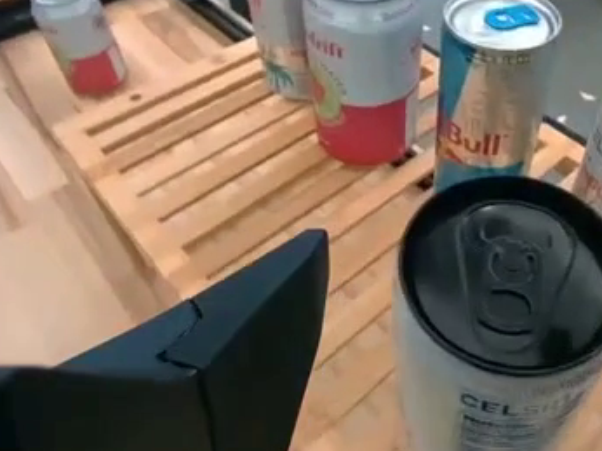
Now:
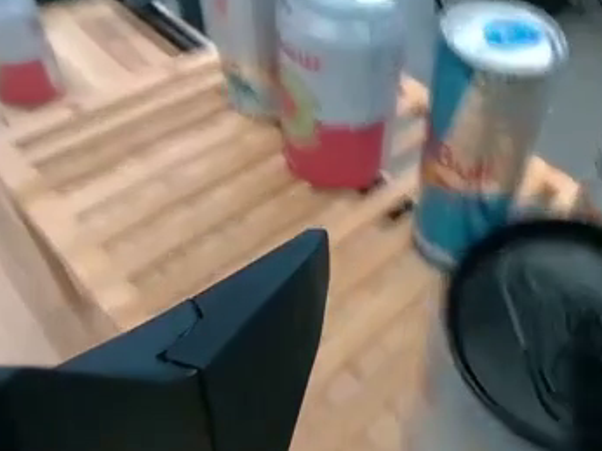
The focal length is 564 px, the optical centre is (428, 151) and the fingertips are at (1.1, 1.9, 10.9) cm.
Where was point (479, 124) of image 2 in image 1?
[483, 103]
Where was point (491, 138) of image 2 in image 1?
[497, 115]
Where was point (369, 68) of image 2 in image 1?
[387, 53]
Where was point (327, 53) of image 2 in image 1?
[349, 41]
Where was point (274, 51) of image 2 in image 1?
[303, 40]
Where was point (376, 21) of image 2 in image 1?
[393, 9]
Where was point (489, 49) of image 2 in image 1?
[489, 33]
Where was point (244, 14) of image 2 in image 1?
[276, 7]
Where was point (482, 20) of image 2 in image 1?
[482, 5]
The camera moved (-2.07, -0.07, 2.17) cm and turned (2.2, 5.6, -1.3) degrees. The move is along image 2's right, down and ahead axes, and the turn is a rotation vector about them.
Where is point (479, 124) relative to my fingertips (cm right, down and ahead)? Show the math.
Same point in image 1: (483, 103)
Lens distortion: small
Corrected for the turn = (483, 103) rotated by (-2.2, -5.6, 1.3) degrees = (428, 126)
Parallax in x = 428 − 479 = -51 px
Pixels from centre = 428 − 428 = 0 px
Depth = (focal length × move right − pixels from centre × move ahead) / parallax = (564 × (-2.07) − 0 × 2.17) / (-51) = (-1167.48 − 0) / (-51) = -1167.48 / (-51) = 22.9 cm
Right of the camera = (x − centre x) × depth / focal length = (479 − 428) × 22.9 / 564 = 2.1 cm
Down from the camera = (y − centre y) × depth / focal length = (124 − 151) × 22.9 / 564 = -1.1 cm
From the fingertips = (right, down, depth) − fingertips = (2.1, -1.1, 22.9) − (1.1, 1.9, 10.9) = (1.0, -3.0, 12.0) cm
Is that point where the fingertips would close? no
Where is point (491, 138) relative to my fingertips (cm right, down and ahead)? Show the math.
Same point in image 1: (497, 115)
Lens distortion: small
Corrected for the turn = (497, 115) rotated by (-2.2, -5.6, 1.3) degrees = (442, 138)
Parallax in x = 442 − 491 = -49 px
Pixels from centre = 442 − 428 = 14 px
Depth = (focal length × move right − pixels from centre × move ahead) / parallax = (564 × (-2.07) − 14 × 2.17) / (-49) = (-1167.48 − 30.38) / (-49) = -1197.86 / (-49) = 24.4 cm
Right of the camera = (x − centre x) × depth / focal length = (491 − 428) × 24.4 / 564 = 2.7 cm
Down from the camera = (y − centre y) × depth / focal length = (138 − 151) × 24.4 / 564 = -0.6 cm
From the fingertips = (right, down, depth) − fingertips = (2.7, -0.6, 24.4) − (1.1, 1.9, 10.9) = (1.6, -2.5, 13.5) cm
Is that point where the fingertips would close? no
